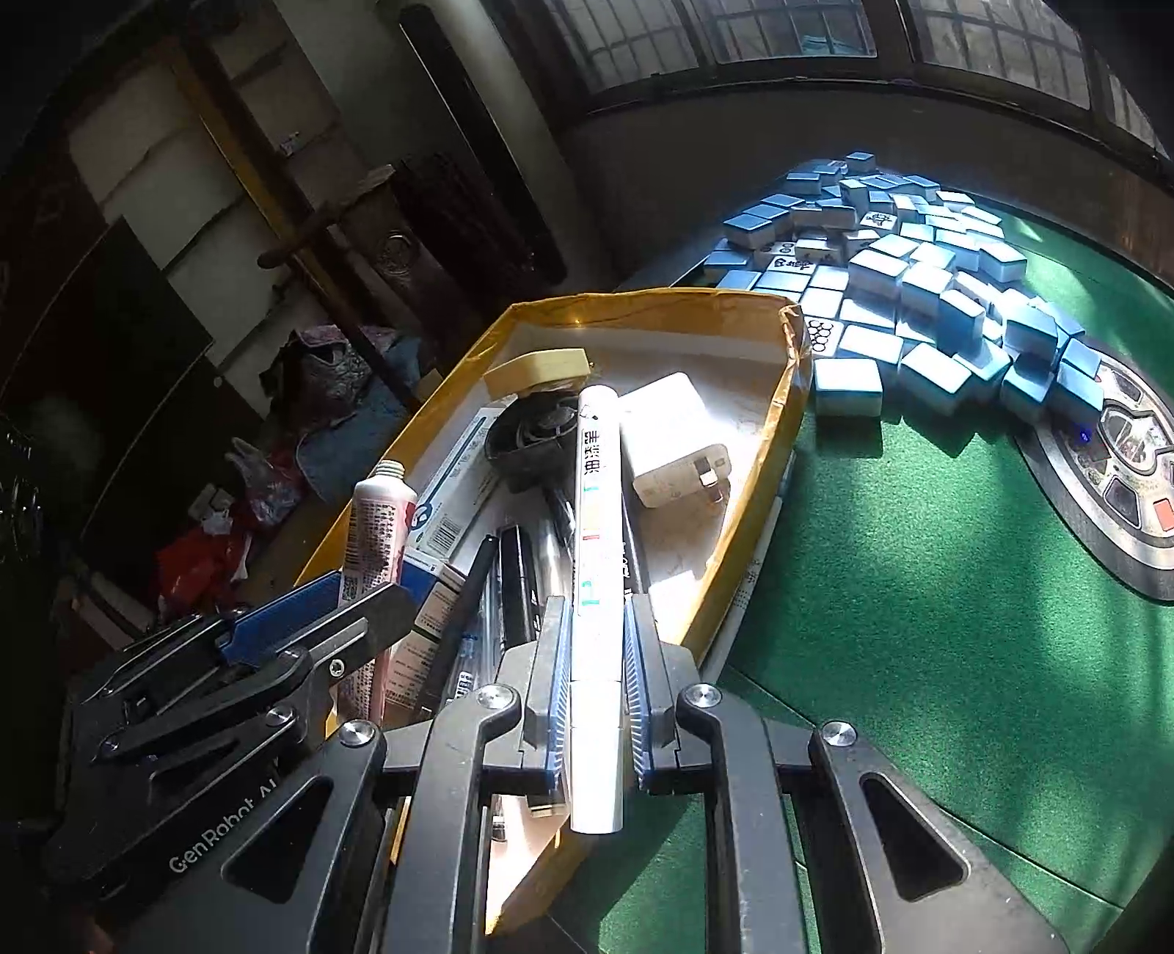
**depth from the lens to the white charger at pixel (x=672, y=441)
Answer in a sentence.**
From the viewpoint of this photo, the white charger at pixel (x=672, y=441) is 20.3 cm away.

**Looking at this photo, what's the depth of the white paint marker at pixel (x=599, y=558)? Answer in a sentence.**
Looking through the camera, the white paint marker at pixel (x=599, y=558) is about 12.8 cm away.

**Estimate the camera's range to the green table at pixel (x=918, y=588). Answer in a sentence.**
The distance from the camera to the green table at pixel (x=918, y=588) comes out to 16.3 cm.

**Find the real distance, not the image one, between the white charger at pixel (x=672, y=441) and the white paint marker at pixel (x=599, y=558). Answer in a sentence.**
The white charger at pixel (x=672, y=441) and the white paint marker at pixel (x=599, y=558) are 9.4 cm apart.

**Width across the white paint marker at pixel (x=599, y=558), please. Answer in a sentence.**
The estimated width of the white paint marker at pixel (x=599, y=558) is 1.4 cm.

